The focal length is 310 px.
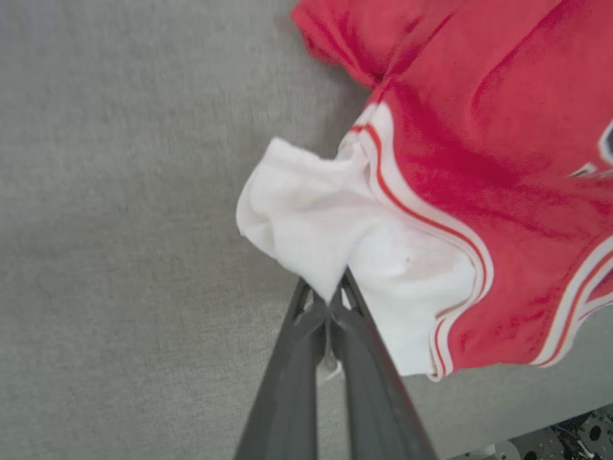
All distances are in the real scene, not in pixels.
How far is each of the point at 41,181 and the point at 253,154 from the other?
90 mm

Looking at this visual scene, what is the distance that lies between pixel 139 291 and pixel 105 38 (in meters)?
0.109

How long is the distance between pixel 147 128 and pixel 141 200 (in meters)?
0.031

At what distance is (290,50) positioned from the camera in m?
0.135

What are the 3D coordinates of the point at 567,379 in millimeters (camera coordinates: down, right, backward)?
(95, 165, -185)

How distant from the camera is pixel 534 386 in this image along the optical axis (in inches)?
7.19

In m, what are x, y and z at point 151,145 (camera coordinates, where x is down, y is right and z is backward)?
(-0.036, -0.066, -0.136)

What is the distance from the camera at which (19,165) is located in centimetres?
13.4

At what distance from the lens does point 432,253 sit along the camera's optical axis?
0.429ft

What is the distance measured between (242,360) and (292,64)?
140 mm

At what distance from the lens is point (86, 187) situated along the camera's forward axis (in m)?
0.137

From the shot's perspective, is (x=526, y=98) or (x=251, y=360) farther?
(x=251, y=360)

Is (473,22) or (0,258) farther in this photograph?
(0,258)

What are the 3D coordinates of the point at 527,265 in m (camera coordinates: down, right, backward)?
(0.018, 0.109, -0.146)

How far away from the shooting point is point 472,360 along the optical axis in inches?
6.17

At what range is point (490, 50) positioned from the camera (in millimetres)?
101

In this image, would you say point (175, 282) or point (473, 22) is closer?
point (473, 22)

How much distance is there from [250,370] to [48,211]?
0.115 metres

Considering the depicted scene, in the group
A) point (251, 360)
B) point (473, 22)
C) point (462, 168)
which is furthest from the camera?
point (251, 360)

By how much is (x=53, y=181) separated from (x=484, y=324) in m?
0.208

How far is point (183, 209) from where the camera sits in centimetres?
14.1

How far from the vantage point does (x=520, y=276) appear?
14.6 cm

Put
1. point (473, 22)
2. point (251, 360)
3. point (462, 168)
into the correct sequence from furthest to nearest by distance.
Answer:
point (251, 360)
point (462, 168)
point (473, 22)
